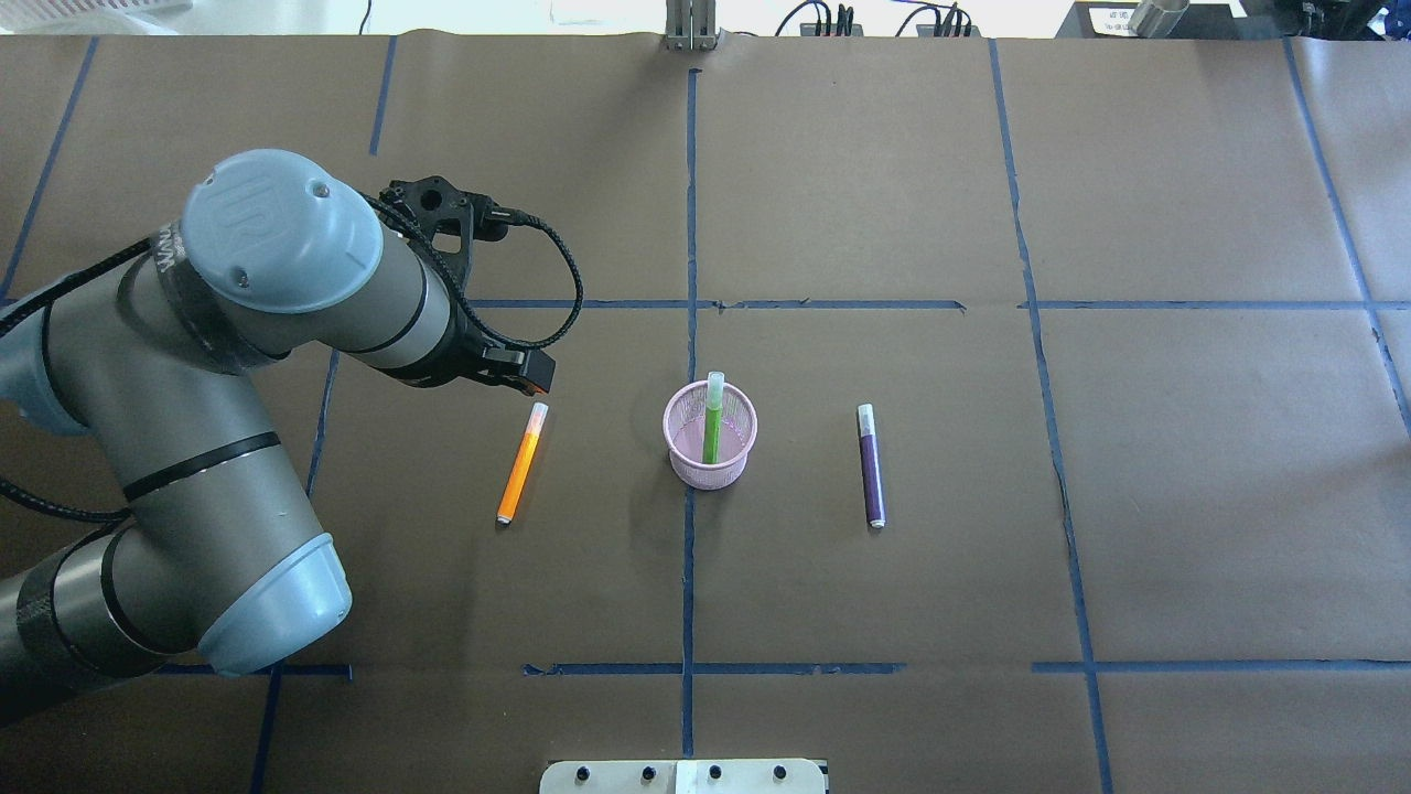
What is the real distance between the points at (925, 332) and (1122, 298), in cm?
23.8
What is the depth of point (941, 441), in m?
0.842
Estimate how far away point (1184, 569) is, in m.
0.796
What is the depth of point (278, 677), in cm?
74.6
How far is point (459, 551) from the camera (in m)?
0.793
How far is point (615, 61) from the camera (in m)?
1.023
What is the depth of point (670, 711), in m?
0.739
